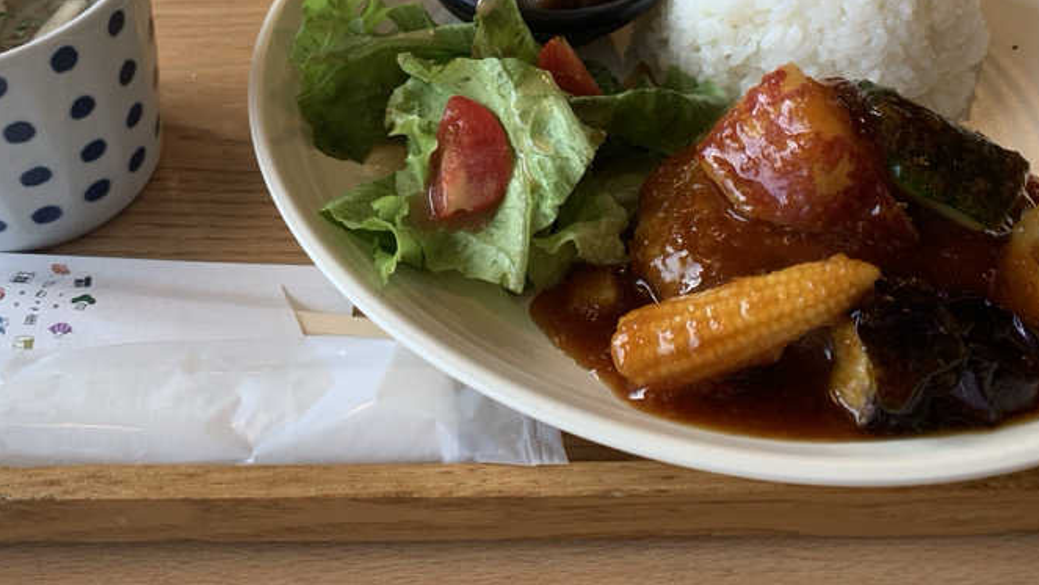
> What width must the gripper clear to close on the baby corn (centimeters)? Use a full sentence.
From the image, the width of the baby corn is estimated at 2.0 centimeters.
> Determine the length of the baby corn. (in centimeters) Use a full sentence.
In real life, the baby corn is about 6.9 centimeters long.
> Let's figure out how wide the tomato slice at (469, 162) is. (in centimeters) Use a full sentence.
The tomato slice at (469, 162) is approximately 2.2 centimeters in width.
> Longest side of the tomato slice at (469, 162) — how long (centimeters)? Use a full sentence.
The span of the tomato slice at (469, 162) along its longest direction is 3.3 centimeters.
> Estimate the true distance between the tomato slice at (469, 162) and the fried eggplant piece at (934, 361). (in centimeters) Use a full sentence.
The 3D distance between the tomato slice at (469, 162) and the fried eggplant piece at (934, 361) comes to 13.3 centimeters.
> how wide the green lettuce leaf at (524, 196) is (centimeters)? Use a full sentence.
The breadth of the green lettuce leaf at (524, 196) is about 7.1 centimeters.
